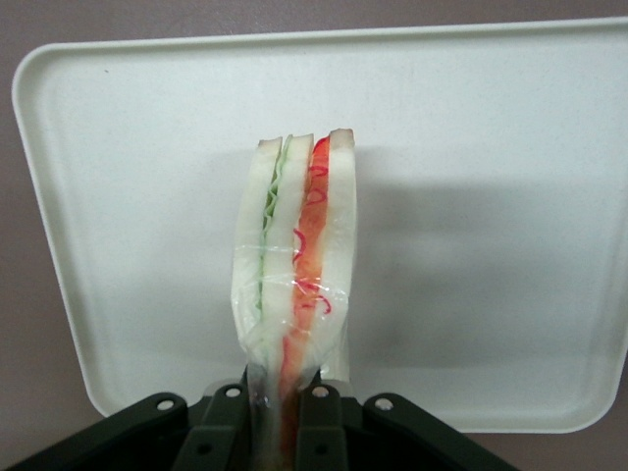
Check: the tray located at (490, 148) nearer than 0.1 m to camera? Reply YES or NO.
NO
I want to know how far the sandwich located at (299, 264) is from the camera.
0.139 m
In terms of distance to the camera, which is greater: the surface at (608, 267) or the surface at (429, 423)?
the surface at (608, 267)
Tell me how far into the scene the surface at (51, 245) sits, measured from the camera.
0.250 m
From the camera, how far is the surface at (562, 340)?
0.261 m
